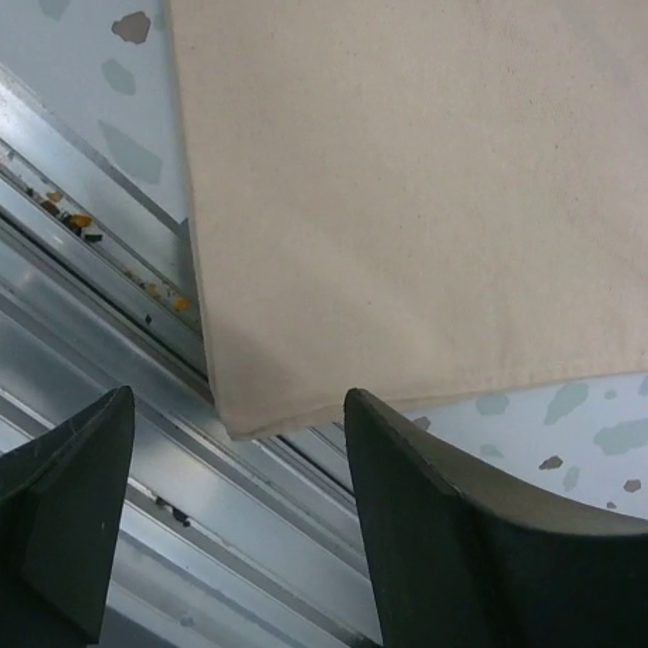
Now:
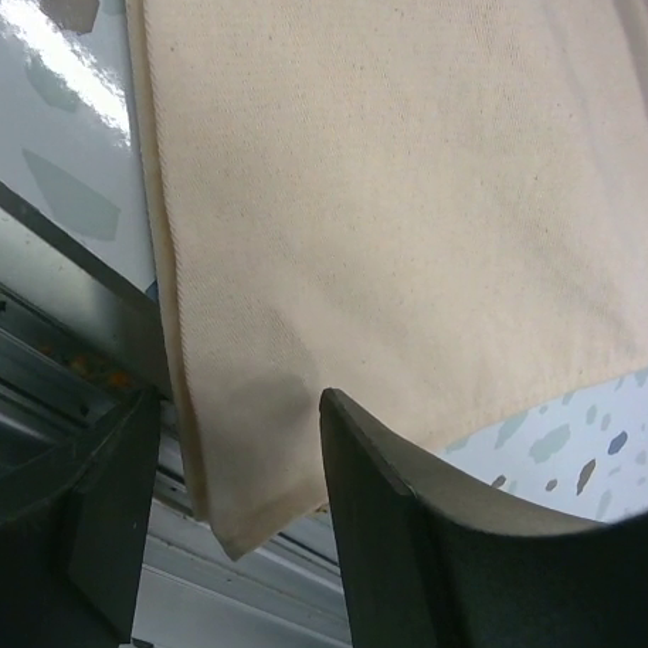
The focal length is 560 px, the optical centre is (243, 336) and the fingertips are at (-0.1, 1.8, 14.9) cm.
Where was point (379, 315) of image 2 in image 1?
[387, 264]
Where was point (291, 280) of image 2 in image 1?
[296, 223]
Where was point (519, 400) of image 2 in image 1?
[556, 369]
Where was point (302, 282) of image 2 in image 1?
[307, 226]
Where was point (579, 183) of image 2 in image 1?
[615, 152]
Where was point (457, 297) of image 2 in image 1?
[474, 257]
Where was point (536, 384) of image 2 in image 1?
[580, 357]
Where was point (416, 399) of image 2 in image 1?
[429, 347]
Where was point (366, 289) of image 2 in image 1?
[371, 239]
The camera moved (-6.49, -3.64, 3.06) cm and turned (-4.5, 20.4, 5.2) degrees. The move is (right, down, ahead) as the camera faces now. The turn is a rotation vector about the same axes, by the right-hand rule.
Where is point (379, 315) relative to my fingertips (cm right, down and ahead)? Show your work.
Same point in image 1: (387, 264)
Lens distortion: small
Corrected for the turn = (387, 264) rotated by (4.5, -20.4, -5.2) degrees = (176, 217)
Parallax in x = 176 - 379 = -203 px
Pixels from centre = 176 - 243 = -67 px
Depth = (focal length × move right - pixels from centre × move ahead) / parallax = (560 × (-6.49) - (-67) × 3.06) / (-203) = (-3634.4 - (-205.02)) / (-203) = -3429.38 / (-203) = 16.9 cm
Right of the camera = (x - centre x) × depth / focal length = (379 - 243) × 16.9 / 560 = 4.1 cm
Down from the camera = (y - centre y) × depth / focal length = (315 - 336) × 16.9 / 560 = -0.6 cm
From the fingertips = (right, down, depth) - fingertips = (4.1, -0.6, 16.9) - (-0.1, 1.8, 14.9) = (4.2, -2.4, 2.0) cm
Between the fingers? no
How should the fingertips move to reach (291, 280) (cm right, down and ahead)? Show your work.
Same point in image 1: (296, 223)
Lens distortion: small
Corrected for the turn = (296, 223) rotated by (4.5, -20.4, -5.2) degrees = (79, 176)
Parallax in x = 79 - 291 = -212 px
Pixels from centre = 79 - 243 = -164 px
Depth = (focal length × move right - pixels from centre × move ahead) / parallax = (560 × (-6.49) - (-164) × 3.06) / (-212) = (-3634.4 - (-501.84)) / (-212) = -3132.56 / (-212) = 14.8 cm
Right of the camera = (x - centre x) × depth / focal length = (291 - 243) × 14.8 / 560 = 1.3 cm
Down from the camera = (y - centre y) × depth / focal length = (280 - 336) × 14.8 / 560 = -1.5 cm
From the fingertips = (right, down, depth) - fingertips = (1.3, -1.5, 14.8) - (-0.1, 1.8, 14.9) = (1.4, -3.3, -0.1) cm
Between the fingers? no
